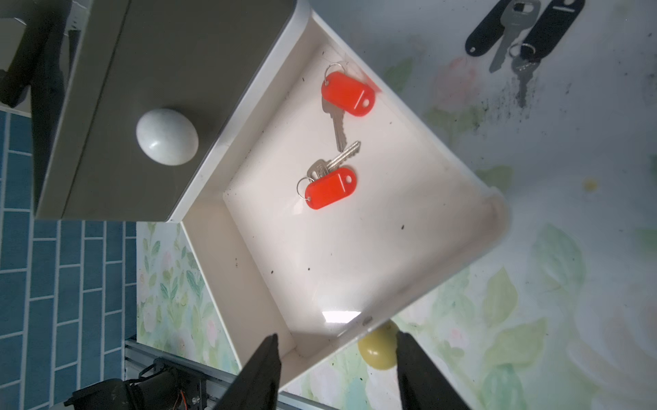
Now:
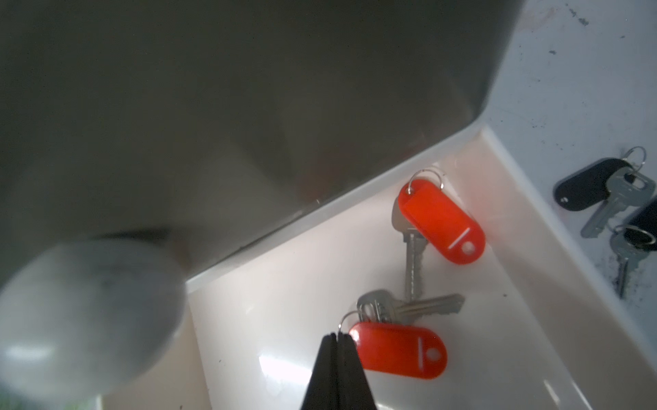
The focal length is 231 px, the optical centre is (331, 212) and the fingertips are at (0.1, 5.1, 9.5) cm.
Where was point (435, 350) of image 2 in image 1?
[349, 176]
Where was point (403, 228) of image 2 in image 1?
[329, 109]
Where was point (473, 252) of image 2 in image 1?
[369, 104]
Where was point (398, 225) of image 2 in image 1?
[326, 109]
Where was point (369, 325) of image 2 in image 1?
[314, 183]
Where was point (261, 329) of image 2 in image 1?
[266, 207]
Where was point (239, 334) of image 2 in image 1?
[260, 215]
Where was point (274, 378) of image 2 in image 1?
[279, 228]
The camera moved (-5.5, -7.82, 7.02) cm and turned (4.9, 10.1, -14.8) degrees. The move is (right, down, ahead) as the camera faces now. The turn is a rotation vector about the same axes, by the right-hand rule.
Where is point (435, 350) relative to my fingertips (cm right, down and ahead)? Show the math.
Match in image 1: (349, 176)
Lens distortion: small, but non-square pixels can throw off triangulation
Depth by eye ≈ 11.8 cm
Right of the camera ≈ 5.3 cm
Down from the camera ≈ 6.6 cm
Offset = (right, down, depth) - fingertips = (5.3, 6.6, 11.8) - (0.1, 5.1, 9.5) = (5.2, 1.5, 2.3) cm
Between the fingers? no
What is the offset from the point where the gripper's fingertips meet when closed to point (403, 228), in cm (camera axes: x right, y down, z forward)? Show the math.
Match in image 1: (329, 109)
Lens distortion: small, but non-square pixels can throw off triangulation
Depth by eye ≈ 14.0 cm
Right of the camera = (x - centre x) × depth / focal length = (403 - 331) × 14.0 / 231 = 4.4 cm
Down from the camera = (y - centre y) × depth / focal length = (228 - 212) × 14.0 / 231 = 1.0 cm
Offset = (right, down, depth) - fingertips = (4.4, 1.0, 14.0) - (0.1, 5.1, 9.5) = (4.3, -4.1, 4.5) cm
Between the fingers? no
